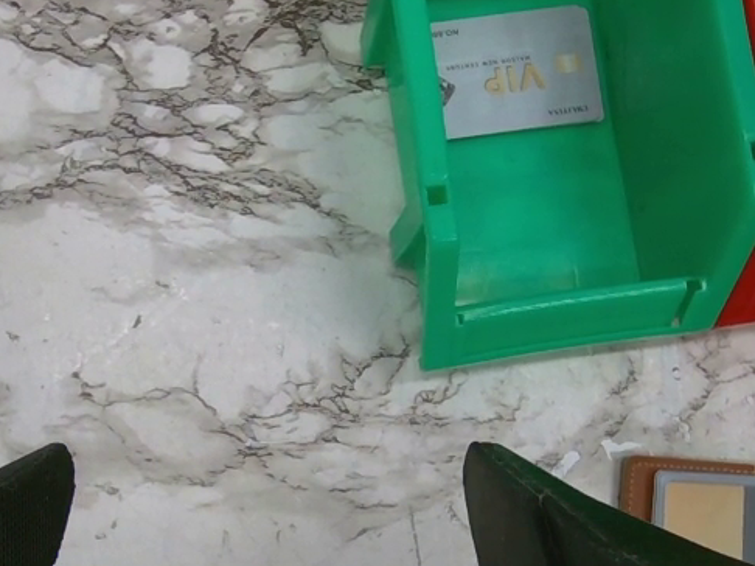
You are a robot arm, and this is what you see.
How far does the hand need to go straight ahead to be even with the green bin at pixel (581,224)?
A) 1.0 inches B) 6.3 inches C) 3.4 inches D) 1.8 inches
B
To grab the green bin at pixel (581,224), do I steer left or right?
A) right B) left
A
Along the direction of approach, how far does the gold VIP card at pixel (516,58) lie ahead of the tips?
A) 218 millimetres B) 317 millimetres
A
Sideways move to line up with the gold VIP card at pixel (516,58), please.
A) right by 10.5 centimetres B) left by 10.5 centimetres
A
